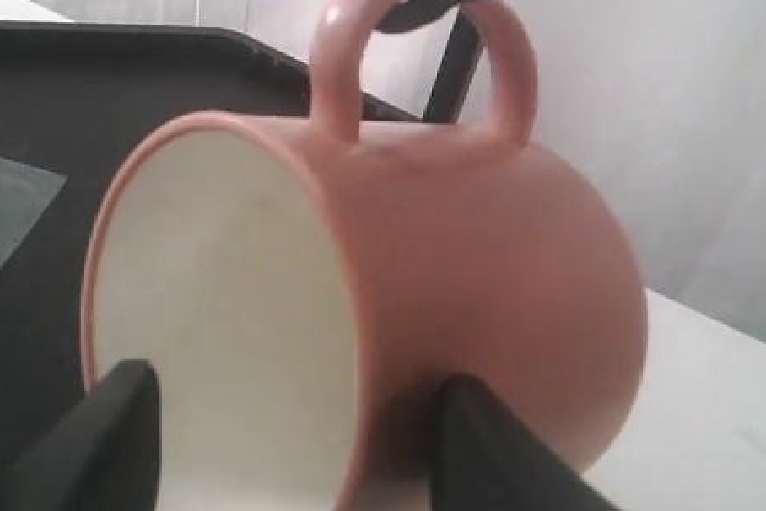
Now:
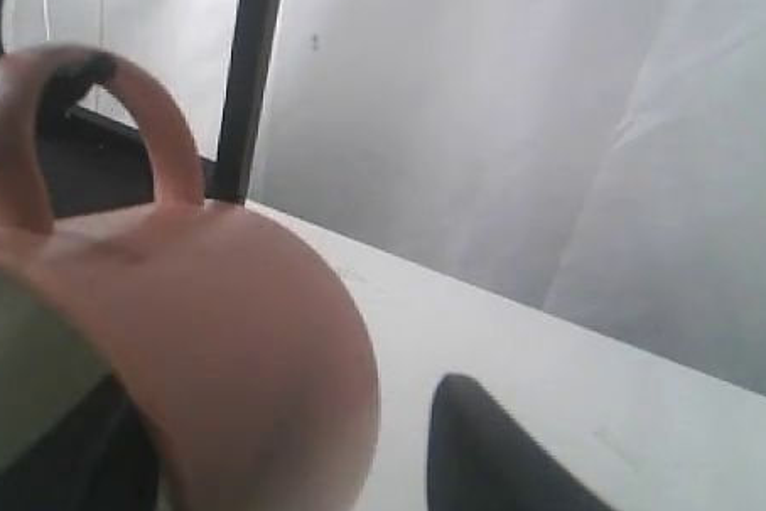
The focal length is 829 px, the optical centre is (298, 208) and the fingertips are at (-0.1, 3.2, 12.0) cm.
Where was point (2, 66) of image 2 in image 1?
out of view
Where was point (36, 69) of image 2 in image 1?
out of view
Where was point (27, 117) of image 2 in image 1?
[365, 33]
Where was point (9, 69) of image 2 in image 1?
out of view
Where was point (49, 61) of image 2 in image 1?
out of view
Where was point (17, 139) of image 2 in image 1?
[354, 51]
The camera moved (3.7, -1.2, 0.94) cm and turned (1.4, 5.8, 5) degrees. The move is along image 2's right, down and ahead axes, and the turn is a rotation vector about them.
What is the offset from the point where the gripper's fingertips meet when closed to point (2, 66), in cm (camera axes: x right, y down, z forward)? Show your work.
Match in image 1: out of view, so can't triangulate
Estimated depth ~ 13.0 cm
Right of the camera = (x - centre x) * depth / focal length = (2 - 298) * 13.0 / 829 = -4.6 cm
Down from the camera = (y - centre y) * depth / focal length = (66 - 208) * 13.0 / 829 = -2.2 cm
Offset = (right, down, depth) - fingertips = (-4.6, -2.2, 13.0) - (-0.1, 3.2, 12.0) = (-4.5, -5.4, 1.0) cm
If I closed now, would that point be between the fingertips? no
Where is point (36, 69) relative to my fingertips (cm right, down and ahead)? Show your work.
Match in image 1: out of view, so can't triangulate
Estimated depth ~ 12.9 cm
Right of the camera = (x - centre x) * depth / focal length = (36 - 298) * 12.9 / 829 = -4.1 cm
Down from the camera = (y - centre y) * depth / focal length = (69 - 208) * 12.9 / 829 = -2.2 cm
Offset = (right, down, depth) - fingertips = (-4.1, -2.2, 12.9) - (-0.1, 3.2, 12.0) = (-4.0, -5.4, 0.9) cm
If I closed now, would that point be between the fingertips? no
